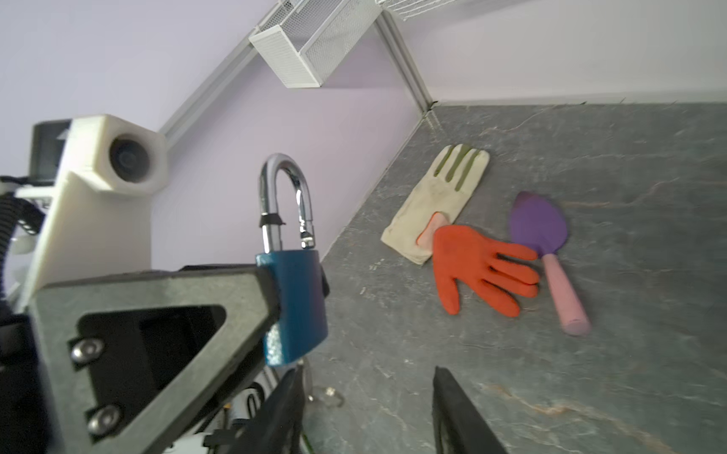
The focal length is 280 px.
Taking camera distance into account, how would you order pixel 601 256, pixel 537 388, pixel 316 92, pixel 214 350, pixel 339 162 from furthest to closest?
pixel 339 162 > pixel 316 92 > pixel 601 256 > pixel 537 388 > pixel 214 350

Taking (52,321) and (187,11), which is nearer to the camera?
(52,321)

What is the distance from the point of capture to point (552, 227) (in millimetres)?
406

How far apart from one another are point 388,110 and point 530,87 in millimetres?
330

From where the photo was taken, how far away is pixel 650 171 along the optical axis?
37.5cm

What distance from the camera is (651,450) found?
0.848 ft

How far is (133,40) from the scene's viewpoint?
447mm

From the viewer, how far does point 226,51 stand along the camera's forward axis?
51.9 cm

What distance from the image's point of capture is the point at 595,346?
0.318 meters

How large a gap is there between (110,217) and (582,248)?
18.85 inches

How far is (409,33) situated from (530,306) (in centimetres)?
61.9

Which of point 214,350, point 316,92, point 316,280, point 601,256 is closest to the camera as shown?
point 214,350

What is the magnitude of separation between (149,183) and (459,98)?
0.735m

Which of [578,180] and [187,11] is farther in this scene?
[187,11]

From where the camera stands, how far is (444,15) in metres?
0.575

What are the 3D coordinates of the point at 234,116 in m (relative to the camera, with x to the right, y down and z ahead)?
(-0.250, -0.202, 0.553)

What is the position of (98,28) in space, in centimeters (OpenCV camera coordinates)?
(-39.3, -27.6, 42.2)

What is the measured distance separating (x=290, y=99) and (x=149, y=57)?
0.785 feet

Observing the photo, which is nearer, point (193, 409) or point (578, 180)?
point (193, 409)

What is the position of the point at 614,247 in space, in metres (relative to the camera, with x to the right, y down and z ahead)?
(0.318, 0.024, 0.356)

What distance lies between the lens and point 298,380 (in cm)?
9.4

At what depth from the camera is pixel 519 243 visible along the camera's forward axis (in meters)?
0.423

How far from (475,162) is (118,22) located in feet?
2.044
